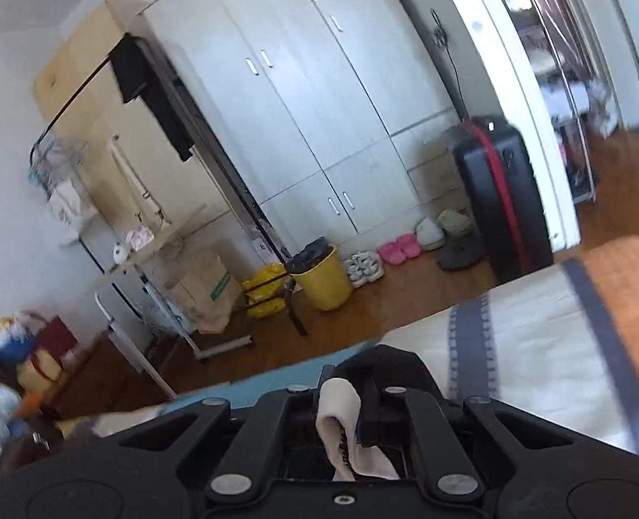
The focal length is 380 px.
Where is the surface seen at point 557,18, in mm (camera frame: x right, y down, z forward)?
(1403, -1507, 1640)

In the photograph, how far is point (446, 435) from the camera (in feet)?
0.228

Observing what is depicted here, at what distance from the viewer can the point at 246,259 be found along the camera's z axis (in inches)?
78.73

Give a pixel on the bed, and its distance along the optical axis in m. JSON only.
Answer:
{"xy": [545, 335], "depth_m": 0.388}

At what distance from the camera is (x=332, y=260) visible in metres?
1.586

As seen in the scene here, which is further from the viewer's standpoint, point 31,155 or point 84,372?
point 31,155

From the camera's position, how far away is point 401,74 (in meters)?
1.622

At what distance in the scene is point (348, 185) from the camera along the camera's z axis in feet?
6.046

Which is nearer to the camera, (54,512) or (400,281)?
(54,512)

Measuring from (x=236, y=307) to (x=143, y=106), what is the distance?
119.9 cm

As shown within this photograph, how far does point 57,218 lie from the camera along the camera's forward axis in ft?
5.660

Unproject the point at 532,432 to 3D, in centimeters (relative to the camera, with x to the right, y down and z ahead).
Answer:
(4.7, 3.8, 6.8)

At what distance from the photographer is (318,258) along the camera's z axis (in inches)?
62.50

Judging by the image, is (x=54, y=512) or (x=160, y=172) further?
(x=160, y=172)

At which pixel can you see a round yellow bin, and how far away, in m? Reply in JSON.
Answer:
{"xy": [323, 284], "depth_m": 1.578}

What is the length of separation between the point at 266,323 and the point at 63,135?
5.357 feet

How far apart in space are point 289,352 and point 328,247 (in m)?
0.463

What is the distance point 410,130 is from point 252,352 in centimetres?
126.6

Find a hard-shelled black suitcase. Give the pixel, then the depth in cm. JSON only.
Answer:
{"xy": [503, 197], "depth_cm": 100.5}

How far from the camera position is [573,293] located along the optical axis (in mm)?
415

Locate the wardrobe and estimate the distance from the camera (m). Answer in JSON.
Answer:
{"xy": [308, 100], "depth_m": 1.681}
